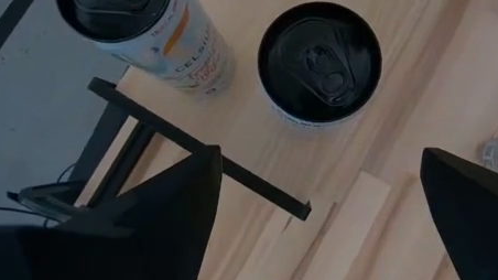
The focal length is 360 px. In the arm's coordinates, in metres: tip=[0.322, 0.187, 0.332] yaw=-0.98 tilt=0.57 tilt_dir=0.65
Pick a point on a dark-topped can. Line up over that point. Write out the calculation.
Dark-topped can: at (128, 3)
Going straight down, the gripper lands at: (320, 177)
Gap right in the image ≈ -0.089 m
Gap up in the image ≈ 0.075 m
Image right, in the arm's axes = (cos(yaw), sin(yaw)) = (cos(-0.98), sin(-0.98)) = (0.557, -0.830)
Image up, in the arm's axes = (-sin(yaw), cos(yaw)) = (0.830, 0.557)
Move = gap right × image right + gap up × image up = -0.089 × (0.557, -0.830) + 0.075 × (0.830, 0.557) = (0.013, 0.116) m
New position = tip + move = (0.322, 0.187) + (0.013, 0.116) = (0.335, 0.303) m
Distance to move = √(0.013² + 0.116²) = 0.117 m
Lined up to begin with (within 0.02 m)? 0.117 ≥ 0.02, so no
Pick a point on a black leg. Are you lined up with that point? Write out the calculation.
Black leg: at (101, 86)
Going straight down, the gripper lands at: (320, 177)
Gap right in the image ≈ -0.172 m
Gap up in the image ≈ 0.070 m
Image right, in the arm's axes = (cos(yaw), sin(yaw)) = (cos(-0.98), sin(-0.98)) = (0.557, -0.830)
Image up, in the arm's axes = (-sin(yaw), cos(yaw)) = (0.830, 0.557)
Move = gap right × image right + gap up × image up = -0.172 × (0.557, -0.830) + 0.070 × (0.830, 0.557) = (-0.038, 0.182) m
New position = tip + move = (0.322, 0.187) + (-0.038, 0.182) = (0.284, 0.369) m
Distance to move = √((-0.038)² + 0.182²) = 0.186 m
Lined up (within 0.02 m)? 0.186 ≥ 0.02, so no
